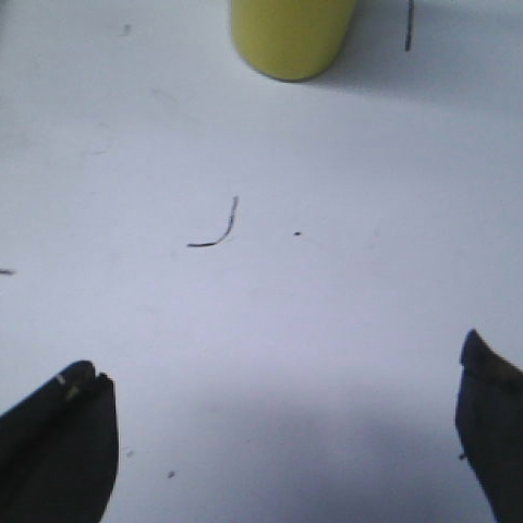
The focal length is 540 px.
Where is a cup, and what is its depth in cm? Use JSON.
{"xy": [289, 38], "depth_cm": 25.8}
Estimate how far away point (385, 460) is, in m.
0.26
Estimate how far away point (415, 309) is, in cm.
27.7
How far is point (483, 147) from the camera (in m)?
0.30
